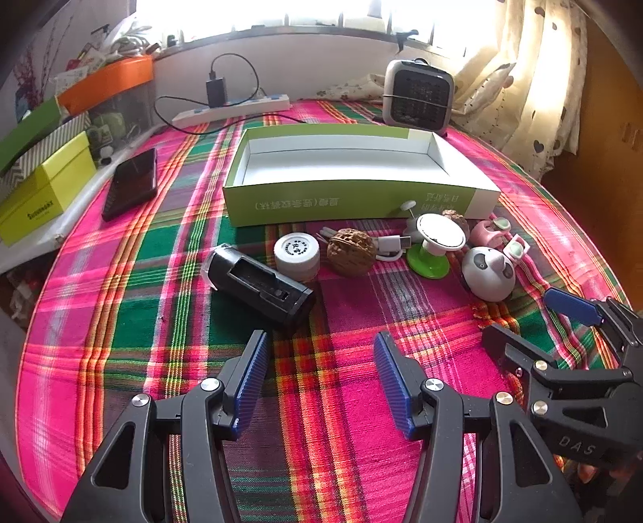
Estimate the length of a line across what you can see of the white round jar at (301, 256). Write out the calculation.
Physical size: about 2.6 cm
Edge pixels: (274, 259), (320, 255)
Apparent size = sqrt((320 - 274)^2 + (259 - 255)^2) = 46 px
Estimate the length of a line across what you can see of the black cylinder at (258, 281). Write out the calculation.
Physical size: about 2.3 cm
Edge pixels: (247, 304), (267, 266)
Apparent size = sqrt((267 - 247)^2 + (304 - 266)^2) = 43 px
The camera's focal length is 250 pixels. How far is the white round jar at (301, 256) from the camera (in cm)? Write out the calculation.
Distance = focal length * physical size / apparent size = 250 * 2.6 / 46 = 14.1 cm
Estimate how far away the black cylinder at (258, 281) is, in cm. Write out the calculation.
Distance = focal length * physical size / apparent size = 250 * 2.3 / 43 = 13.4 cm
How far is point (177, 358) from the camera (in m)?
0.115
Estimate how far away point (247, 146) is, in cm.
24.5
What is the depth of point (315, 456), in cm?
8.9
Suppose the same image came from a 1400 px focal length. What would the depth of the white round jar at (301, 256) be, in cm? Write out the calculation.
Distance = focal length * physical size / apparent size = 1400 * 2.6 / 46 = 79.1 cm
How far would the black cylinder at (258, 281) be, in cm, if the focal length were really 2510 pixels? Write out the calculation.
Distance = focal length * physical size / apparent size = 2510 * 2.3 / 43 = 134.3 cm
